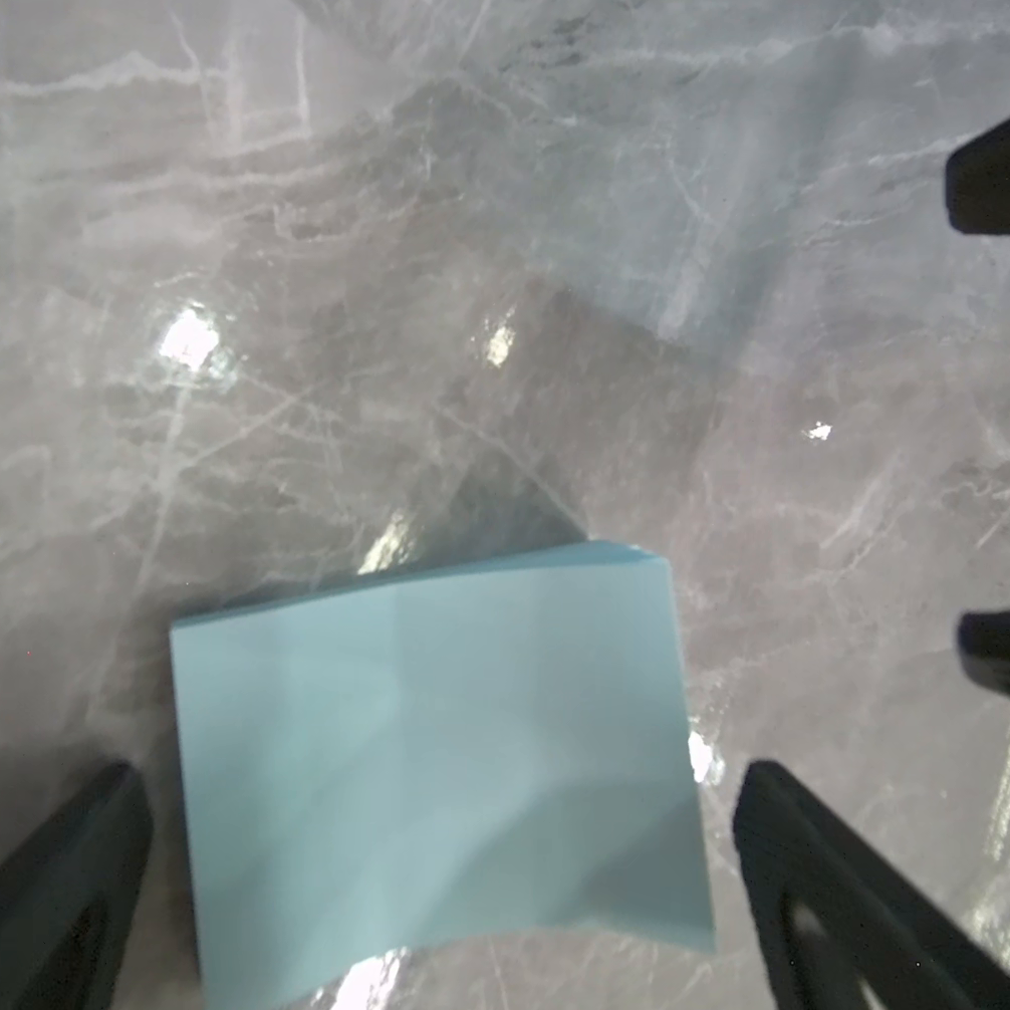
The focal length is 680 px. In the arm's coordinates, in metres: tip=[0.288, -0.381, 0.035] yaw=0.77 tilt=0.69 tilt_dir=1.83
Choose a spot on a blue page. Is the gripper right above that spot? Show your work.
Blue page: at (423, 711)
Where the gripper would land: (425, 775)
Offset right in the picture ≈ 0.000 m
Offset up in the picture ≈ 0.008 m
Picture right, in the arm's axes = (cos(yaw), sin(yaw)) = (cos(0.77), sin(0.77)) = (0.718, 0.696)
Picture up, in the arm's axes = (-sin(yaw), cos(yaw)) = (-0.696, 0.718)
Move = offset right · picture right + offset up · picture up = 0.000 · (0.718, 0.696) + 0.008 · (-0.696, 0.718) = (-0.006, 0.006) m
Target = tip + move = (0.288, -0.381) + (-0.006, 0.006) = (0.282, -0.375) m
Length of the move = √((-0.006)² + 0.006²) = 0.008 m
Lined up (within 0.02 m)? 0.008 < 0.02, so yes
